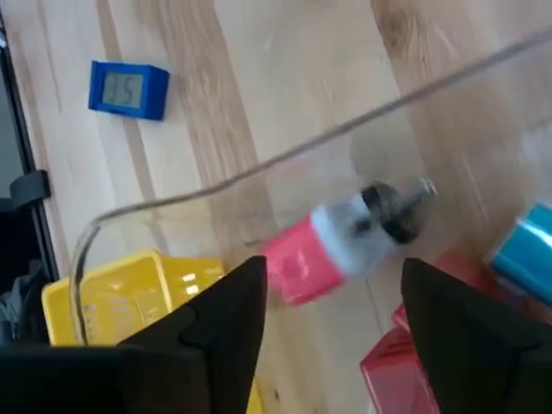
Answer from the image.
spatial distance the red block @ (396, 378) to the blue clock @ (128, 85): 10 inches
